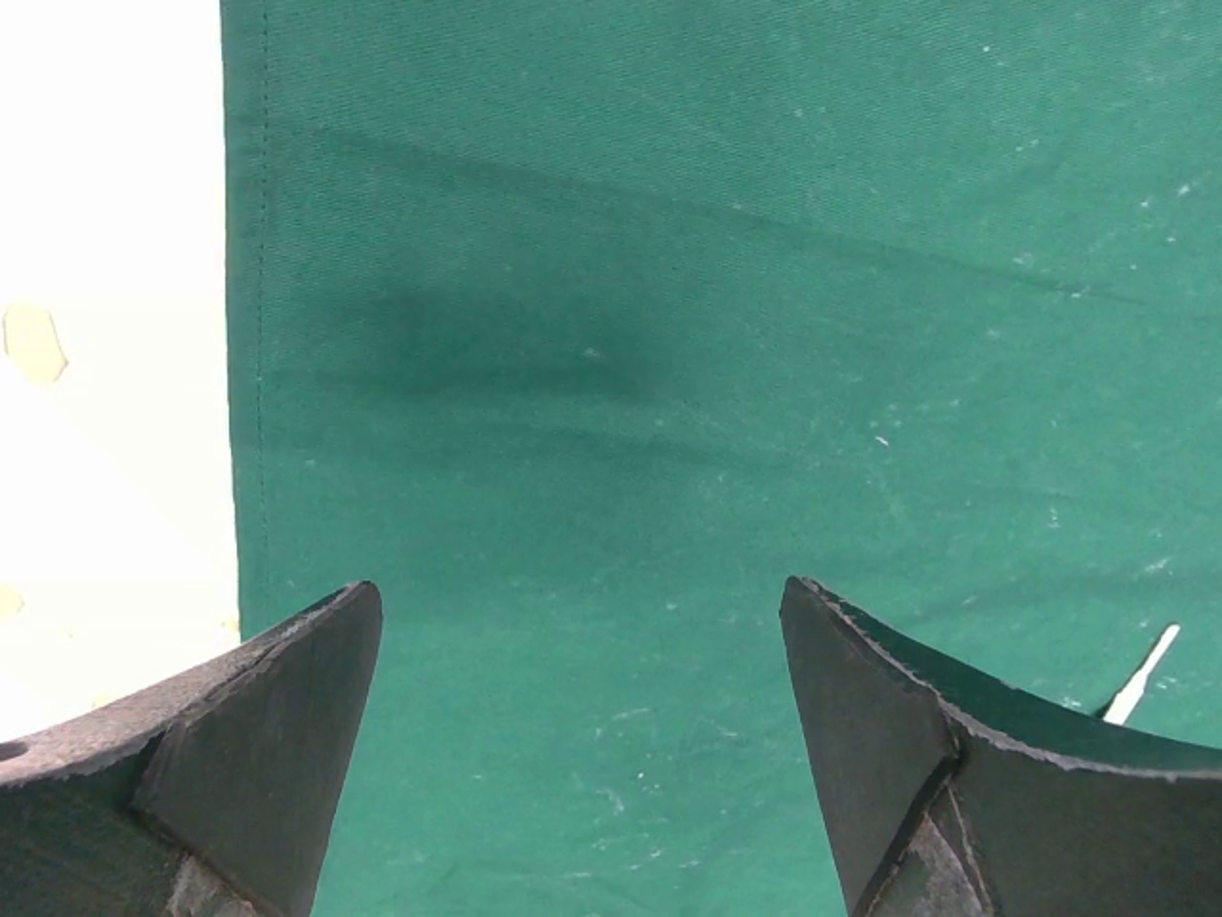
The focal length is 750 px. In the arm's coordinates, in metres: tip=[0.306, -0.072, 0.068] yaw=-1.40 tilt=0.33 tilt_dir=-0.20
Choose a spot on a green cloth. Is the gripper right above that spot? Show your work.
Green cloth: at (642, 310)
Going straight down, the gripper lands at: (564, 459)
Gap right in the image ≈ 0.019 m
Gap up in the image ≈ 0.039 m
Image right, in the arm's axes = (cos(yaw), sin(yaw)) = (cos(-1.40), sin(-1.40)) = (0.170, -0.985)
Image up, in the arm's axes = (-sin(yaw), cos(yaw)) = (0.985, 0.170)
Move = gap right × image right + gap up × image up = 0.019 × (0.170, -0.985) + 0.039 × (0.985, 0.170) = (0.042, -0.012) m
New position = tip + move = (0.306, -0.072) + (0.042, -0.012) = (0.348, -0.084) m
Distance to move = √(0.042² + (-0.012)²) = 0.044 m
Lined up (within 0.02 m)? 0.044 ≥ 0.02, so no
